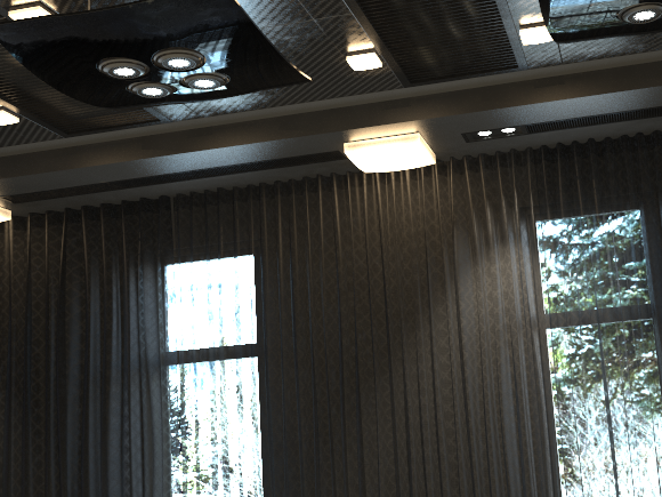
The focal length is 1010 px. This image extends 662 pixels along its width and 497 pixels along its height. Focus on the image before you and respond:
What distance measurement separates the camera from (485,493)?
21.2 ft

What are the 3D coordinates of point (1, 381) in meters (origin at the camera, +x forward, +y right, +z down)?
(7.66, -2.40, 0.97)

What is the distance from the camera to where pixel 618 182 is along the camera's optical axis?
6.53 m

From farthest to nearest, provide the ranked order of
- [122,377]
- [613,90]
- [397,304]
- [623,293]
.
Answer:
[122,377] → [397,304] → [623,293] → [613,90]

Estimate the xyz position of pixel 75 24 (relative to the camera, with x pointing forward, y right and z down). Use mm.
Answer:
(4256, -1033, -911)

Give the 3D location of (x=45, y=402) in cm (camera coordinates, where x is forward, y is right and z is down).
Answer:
(752, -205, 111)

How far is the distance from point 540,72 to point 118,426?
382cm

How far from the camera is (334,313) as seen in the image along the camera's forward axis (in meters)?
6.96

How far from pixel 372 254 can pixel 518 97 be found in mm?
1559

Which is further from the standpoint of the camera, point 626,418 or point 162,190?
point 162,190

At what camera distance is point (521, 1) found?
497cm

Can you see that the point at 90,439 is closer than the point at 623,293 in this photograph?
No

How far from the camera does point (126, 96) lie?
4.95 metres

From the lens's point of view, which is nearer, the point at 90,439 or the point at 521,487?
the point at 521,487

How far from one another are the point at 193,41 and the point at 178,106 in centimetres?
190

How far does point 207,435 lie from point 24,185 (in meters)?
2.13

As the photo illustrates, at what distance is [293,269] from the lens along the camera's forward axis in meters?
7.03

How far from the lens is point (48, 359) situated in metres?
7.44

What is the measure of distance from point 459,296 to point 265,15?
2434mm

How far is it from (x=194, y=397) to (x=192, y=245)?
107 centimetres

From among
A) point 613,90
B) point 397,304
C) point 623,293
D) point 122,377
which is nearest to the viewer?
point 613,90

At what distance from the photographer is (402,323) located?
21.9ft

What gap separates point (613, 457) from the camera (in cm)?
613
